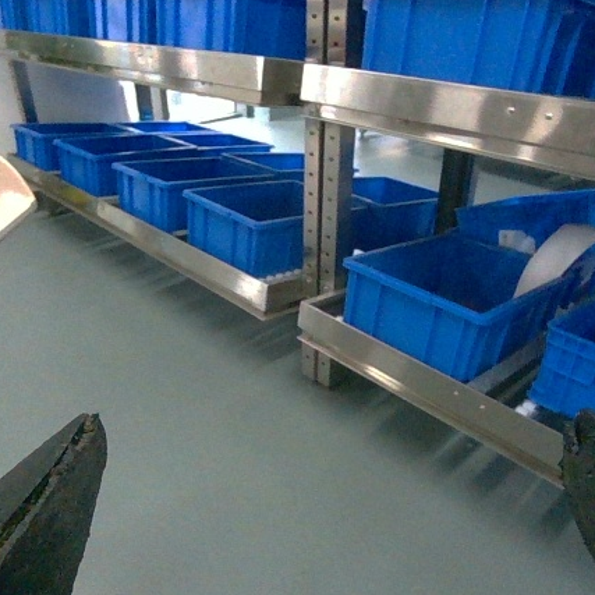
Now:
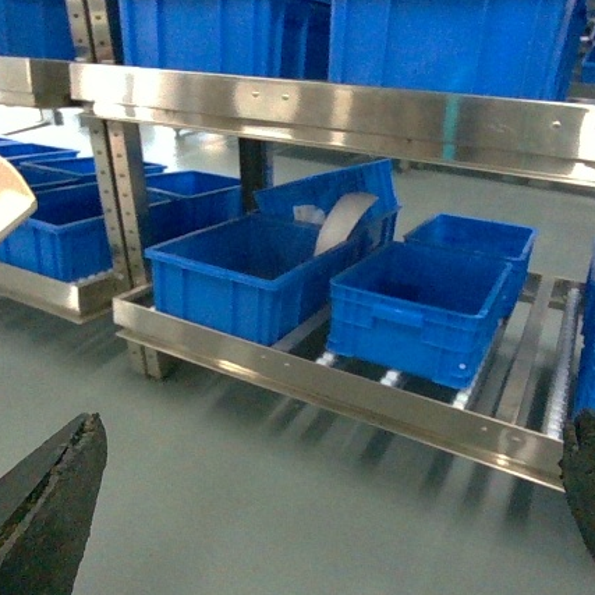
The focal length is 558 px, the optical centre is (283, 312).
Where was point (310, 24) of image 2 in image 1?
[581, 33]
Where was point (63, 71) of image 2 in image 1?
[295, 71]
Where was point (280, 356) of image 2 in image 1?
[477, 396]
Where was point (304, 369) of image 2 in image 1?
[500, 416]
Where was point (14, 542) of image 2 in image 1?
on the gripper
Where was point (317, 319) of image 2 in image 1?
[515, 361]
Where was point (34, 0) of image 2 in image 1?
[275, 0]
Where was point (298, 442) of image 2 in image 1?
[471, 484]
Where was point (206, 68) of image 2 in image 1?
[454, 78]
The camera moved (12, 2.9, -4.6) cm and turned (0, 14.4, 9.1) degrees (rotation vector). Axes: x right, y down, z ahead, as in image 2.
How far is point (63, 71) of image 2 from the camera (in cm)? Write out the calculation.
In image 1: (295, 71)
Lens distortion: small
Without the rotation = (295, 71) rotated by (0, -14.4, -9.1) degrees = (113, 75)
Shift in x = 113 - 63 = 50 px
Pixels from centre = 113 - 283 = -170 px
Depth = (focal length * move right - pixels from centre * move ahead) / shift = (558 * 12 - (-170) * (-4.6)) / 50 = (6696 - 782) / 50 = 5914 / 50 = 118.3 cm
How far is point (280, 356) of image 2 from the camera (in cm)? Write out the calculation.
In image 1: (477, 396)
Lens distortion: small
Without the rotation = (477, 396) rotated by (0, -14.4, -9.1) degrees = (340, 372)
Shift in x = 340 - 280 = 60 px
Pixels from centre = 340 - 283 = 57 px
Depth = (focal length * move right - pixels from centre * move ahead) / shift = (558 * 12 - 57 * (-4.6)) / 60 = (6696 - (-262.2)) / 60 = 6958.2 / 60 = 116.0 cm
